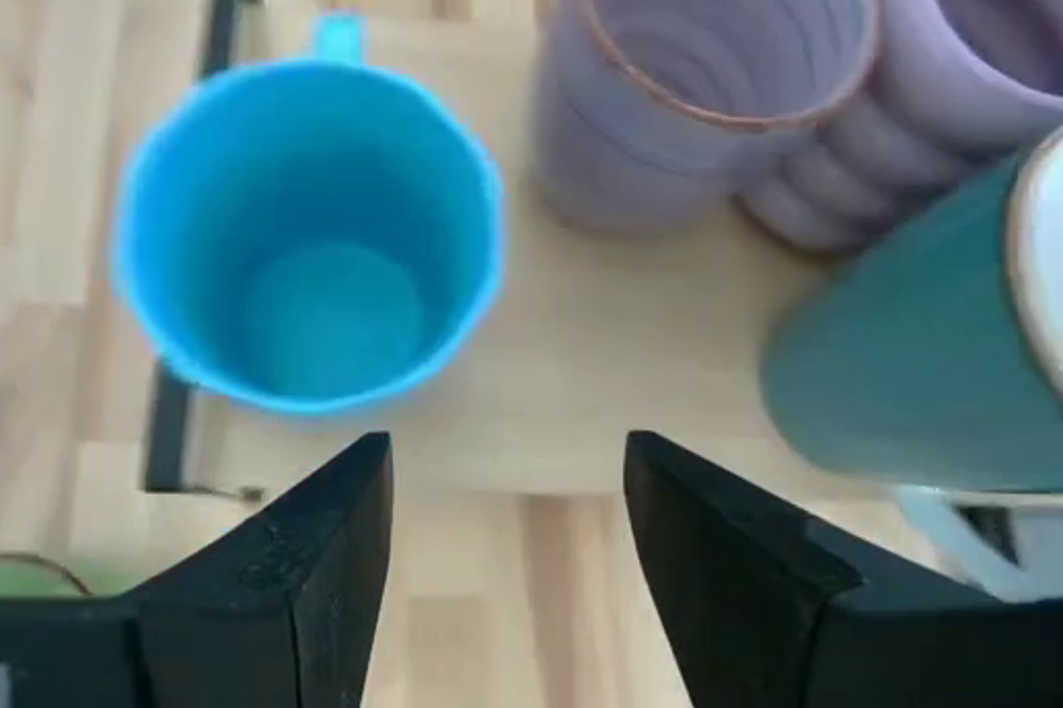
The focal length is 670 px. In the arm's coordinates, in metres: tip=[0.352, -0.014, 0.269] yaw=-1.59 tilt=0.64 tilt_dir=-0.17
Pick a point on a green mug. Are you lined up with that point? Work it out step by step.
Green mug: pixel (940, 367)
Spot straight below the gripper: (441, 492)
Offset right in the image ≈ 0.124 m
Offset up in the image ≈ 0.029 m
Image right, in the arm's axes = (cos(yaw), sin(yaw)) = (cos(-1.59), sin(-1.59)) = (-0.019, -1.000)
Image up, in the arm's axes = (-sin(yaw), cos(yaw)) = (1.000, -0.019)
Move = offset right × image right + offset up × image up = 0.124 × (-0.019, -1.000) + 0.029 × (1.000, -0.019) = (0.027, -0.125) m
New position = tip + move = (0.352, -0.014) + (0.027, -0.125) = (0.379, -0.139) m
Distance to move = √(0.027² + (-0.125)²) = 0.128 m
Lined up (within 0.02 m)? 0.128 ≥ 0.02, so no
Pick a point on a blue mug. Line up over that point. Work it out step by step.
Blue mug: pixel (309, 256)
Spot straight below the gripper: (441, 492)
Offset right in the image ≈ -0.051 m
Offset up in the image ≈ 0.084 m
Image right, in the arm's axes = (cos(yaw), sin(yaw)) = (cos(-1.59), sin(-1.59)) = (-0.019, -1.000)
Image up, in the arm's axes = (-sin(yaw), cos(yaw)) = (1.000, -0.019)
Move = offset right × image right + offset up × image up = -0.051 × (-0.019, -1.000) + 0.084 × (1.000, -0.019) = (0.085, 0.049) m
New position = tip + move = (0.352, -0.014) + (0.085, 0.049) = (0.437, 0.035) m
Distance to move = √(0.085² + 0.049²) = 0.098 m
Lined up before moving (within 0.02 m)? 0.098 ≥ 0.02, so no
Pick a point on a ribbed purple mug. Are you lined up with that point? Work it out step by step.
Ribbed purple mug: pixel (702, 60)
Spot straight below the gripper: (441, 492)
Offset right in the image ≈ 0.088 m
Offset up in the image ≈ 0.149 m
Image right, in the arm's axes = (cos(yaw), sin(yaw)) = (cos(-1.59), sin(-1.59)) = (-0.019, -1.000)
Image up, in the arm's axes = (-sin(yaw), cos(yaw)) = (1.000, -0.019)
Move = offset right × image right + offset up × image up = 0.088 × (-0.019, -1.000) + 0.149 × (1.000, -0.019) = (0.147, -0.091) m
New position = tip + move = (0.352, -0.014) + (0.147, -0.091) = (0.499, -0.105) m
Distance to move = √(0.147² + (-0.091)²) = 0.173 m
Lined up (within 0.02 m)? 0.173 ≥ 0.02, so no
